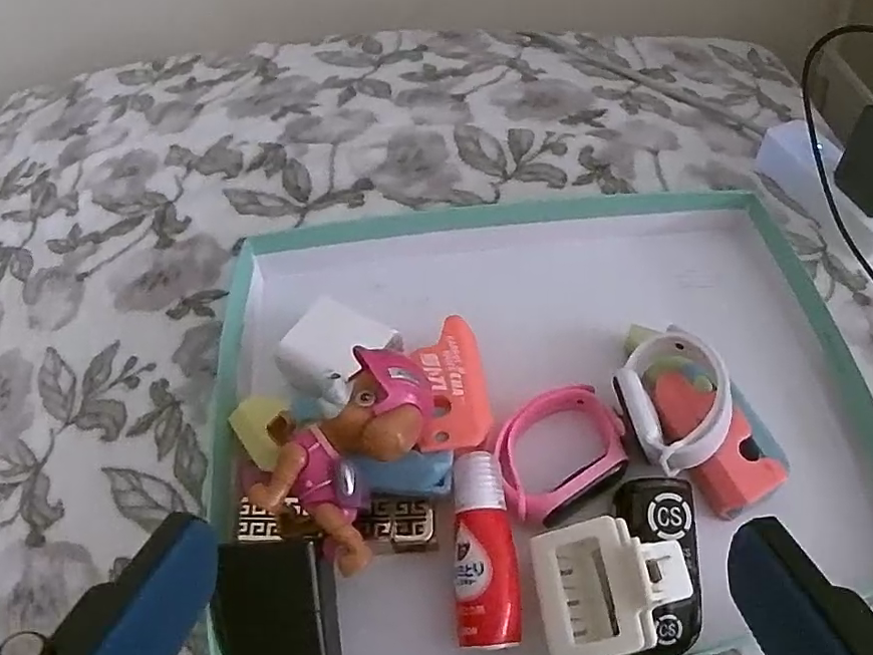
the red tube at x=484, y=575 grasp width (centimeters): 2.2
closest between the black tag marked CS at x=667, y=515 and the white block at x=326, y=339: black tag marked CS
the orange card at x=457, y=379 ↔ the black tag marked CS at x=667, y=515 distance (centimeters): 10.1
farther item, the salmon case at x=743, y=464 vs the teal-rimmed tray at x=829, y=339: teal-rimmed tray
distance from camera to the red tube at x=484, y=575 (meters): 0.209
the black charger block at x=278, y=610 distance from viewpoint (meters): 0.192
